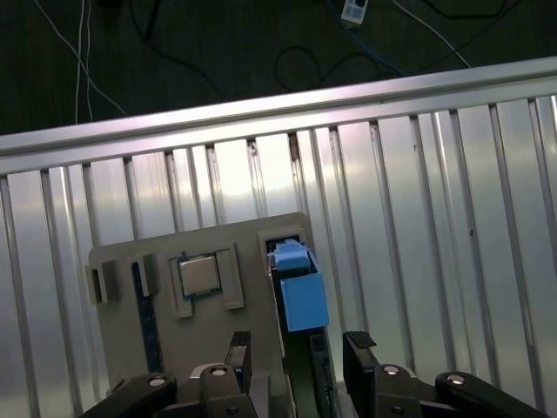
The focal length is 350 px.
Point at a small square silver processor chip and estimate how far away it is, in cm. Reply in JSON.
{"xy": [198, 275], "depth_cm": 31.0}
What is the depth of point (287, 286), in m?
0.170
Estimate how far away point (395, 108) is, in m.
0.335
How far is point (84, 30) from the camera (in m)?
1.175
